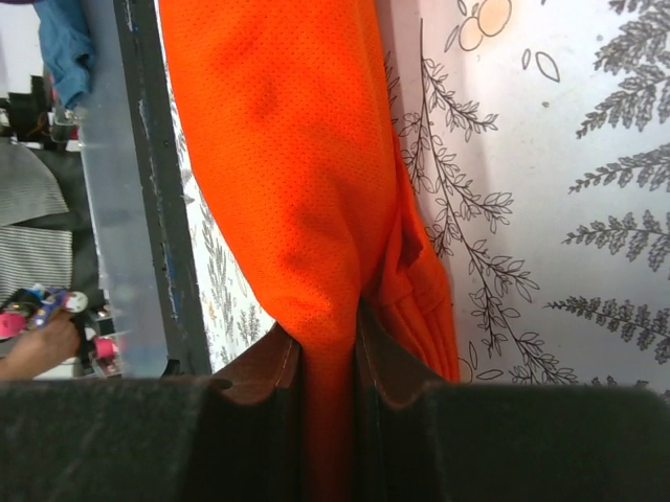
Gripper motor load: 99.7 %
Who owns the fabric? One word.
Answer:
Unknown
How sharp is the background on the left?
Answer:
Somewhat blurry.
Less than 8 in from the camera: is that where point (x=252, y=176) is? Reply YES or NO.
Answer:
YES
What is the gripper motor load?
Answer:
99.7 %
what is the distance from camera to point (x=172, y=363) minus the distance to the bright orange-red cloth t-shirt seen at (x=294, y=157)
Answer:
10.8 in
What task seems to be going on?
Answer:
The gripper seems to be picking up or folding a piece of cloth.
